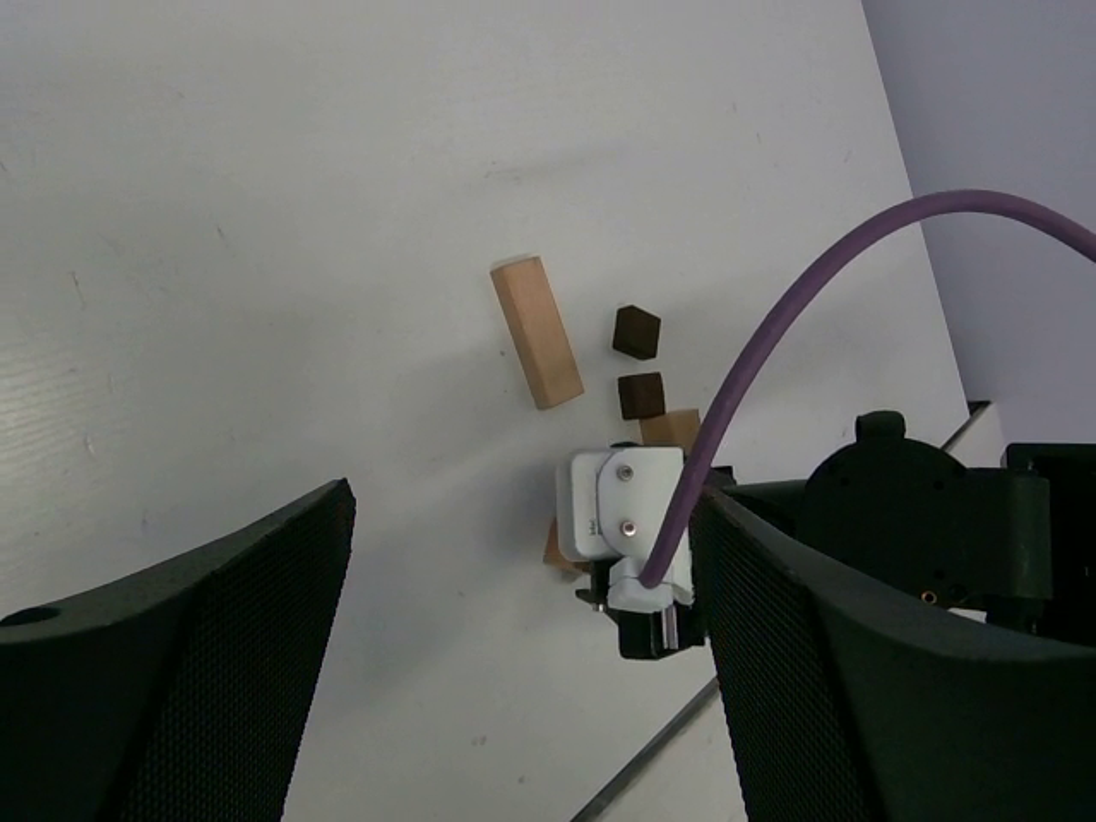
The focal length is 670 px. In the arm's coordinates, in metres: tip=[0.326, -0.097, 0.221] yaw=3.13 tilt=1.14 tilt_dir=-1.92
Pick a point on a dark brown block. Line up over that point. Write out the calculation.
Dark brown block: pixel (637, 329)
Where the gripper would land: (277, 501)
Gap right in the picture: about 0.224 m
Gap up in the picture: about 0.122 m
Picture right, in the arm's axes = (cos(yaw), sin(yaw)) = (cos(3.13), sin(3.13)) = (-1.000, 0.012)
Picture up, in the arm's axes = (-sin(yaw), cos(yaw)) = (-0.012, -1.000)
Move = gap right * picture right + gap up * picture up = 0.224 * (-1.000, 0.012) + 0.122 * (-0.012, -1.000) = (-0.225, -0.119) m
Target = tip + move = (0.326, -0.097) + (-0.225, -0.119) = (0.101, -0.216) m
Distance to move = sqrt((-0.225)^2 + (-0.119)^2) = 0.255 m
Lined up to begin with (within 0.02 m)? 0.255 >= 0.02, so no
